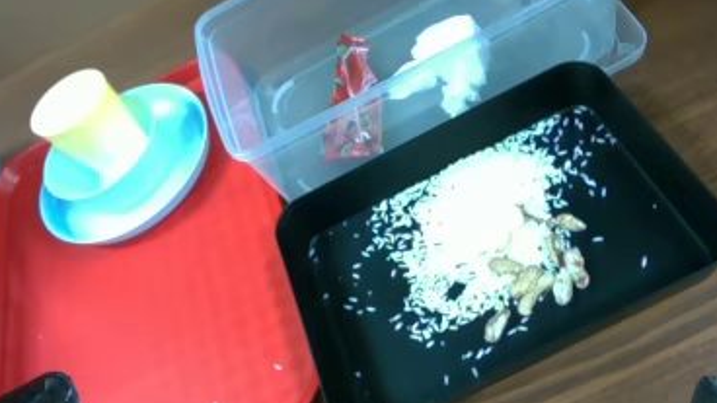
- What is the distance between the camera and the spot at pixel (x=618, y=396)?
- about 36.9 cm
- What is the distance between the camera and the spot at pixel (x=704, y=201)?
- about 37.6 cm
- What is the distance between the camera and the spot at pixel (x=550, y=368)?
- about 39.2 cm
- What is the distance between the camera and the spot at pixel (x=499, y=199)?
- about 46.2 cm
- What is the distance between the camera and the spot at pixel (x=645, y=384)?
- about 36.7 cm
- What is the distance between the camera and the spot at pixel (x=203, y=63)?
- about 50.9 cm
